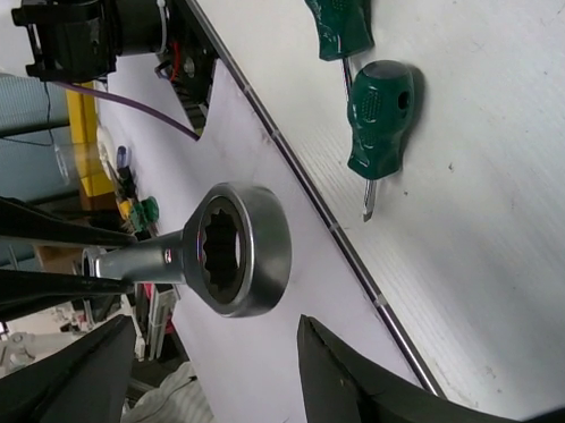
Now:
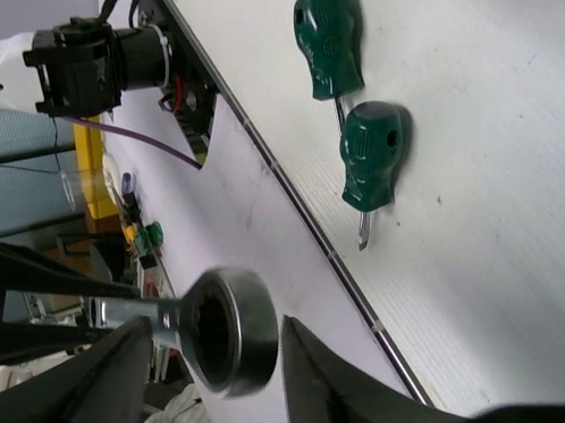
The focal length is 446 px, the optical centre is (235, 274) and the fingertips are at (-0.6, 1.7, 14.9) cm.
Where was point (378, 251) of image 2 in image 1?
[383, 222]
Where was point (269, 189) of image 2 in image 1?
[269, 159]
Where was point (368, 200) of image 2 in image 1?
[375, 166]
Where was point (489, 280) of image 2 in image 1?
[500, 251]
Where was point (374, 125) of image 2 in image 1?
[385, 85]
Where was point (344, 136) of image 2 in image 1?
[351, 100]
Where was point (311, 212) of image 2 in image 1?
[313, 182]
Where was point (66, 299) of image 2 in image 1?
[56, 265]
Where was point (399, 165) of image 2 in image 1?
[410, 129]
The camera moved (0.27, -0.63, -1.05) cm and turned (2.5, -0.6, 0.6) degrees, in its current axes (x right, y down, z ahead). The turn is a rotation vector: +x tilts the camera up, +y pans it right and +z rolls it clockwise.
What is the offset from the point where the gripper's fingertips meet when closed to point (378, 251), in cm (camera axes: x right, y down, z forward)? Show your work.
In image 1: (383, 222)
Lens distortion: small
Corrected for the turn = (383, 222) rotated by (-2.5, 0.6, -0.6) degrees = (387, 240)
Parallax in y = 240 - 251 = -11 px
Pixels from centre = 240 - 274 = -34 px
Depth = (focal length * move down - pixels from centre * move ahead) / parallax = (446 * (-0.63) - (-34) * (-1.05)) / (-11) = (-280.98 - 35.7) / (-11) = -316.68 / (-11) = 28.8 cm
Right of the camera = (x - centre x) * depth / focal length = (378 - 235) * 28.8 / 446 = 9.2 cm
Down from the camera = (y - centre y) * depth / focal length = (251 - 274) * 28.8 / 446 = -1.5 cm
From the fingertips = (right, down, depth) - fingertips = (9.2, -1.5, 28.8) - (-0.6, 1.7, 14.9) = (9.8, -3.2, 13.9) cm
Would closing now pinch that exact spot? no
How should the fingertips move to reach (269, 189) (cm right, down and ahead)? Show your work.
In image 1: (269, 159)
Lens distortion: small
Corrected for the turn = (269, 159) rotated by (-2.5, 0.6, -0.6) degrees = (272, 179)
Parallax in y = 179 - 189 = -10 px
Pixels from centre = 179 - 274 = -95 px
Depth = (focal length * move down - pixels from centre * move ahead) / parallax = (446 * (-0.63) - (-95) * (-1.05)) / (-10) = (-280.98 - 99.75) / (-10) = -380.73 / (-10) = 38.1 cm
Right of the camera = (x - centre x) * depth / focal length = (269 - 235) * 38.1 / 446 = 2.9 cm
Down from the camera = (y - centre y) * depth / focal length = (189 - 274) * 38.1 / 446 = -7.3 cm
From the fingertips = (right, down, depth) - fingertips = (2.9, -7.3, 38.1) - (-0.6, 1.7, 14.9) = (3.5, -9.0, 23.2) cm
Would closing now pinch that exact spot? no
